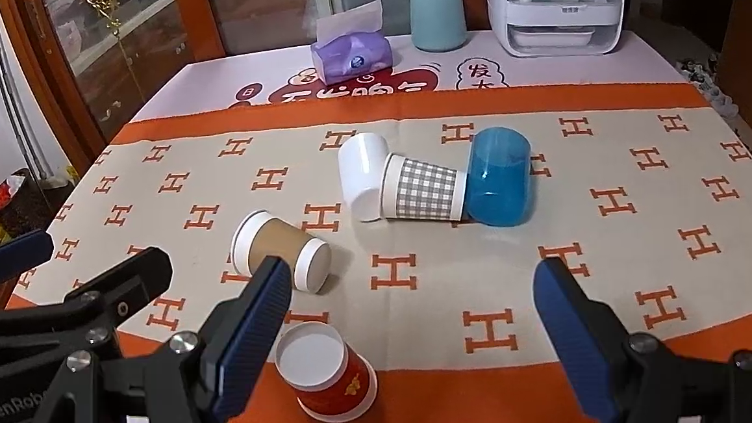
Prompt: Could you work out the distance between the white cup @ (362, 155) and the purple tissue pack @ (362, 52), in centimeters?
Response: 31.7

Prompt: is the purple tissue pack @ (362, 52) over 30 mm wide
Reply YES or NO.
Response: YES

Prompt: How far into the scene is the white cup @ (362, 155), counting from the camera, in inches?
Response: 17.5

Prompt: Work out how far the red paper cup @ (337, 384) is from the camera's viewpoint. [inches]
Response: 9.5

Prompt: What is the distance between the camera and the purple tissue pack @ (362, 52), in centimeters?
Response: 70.0

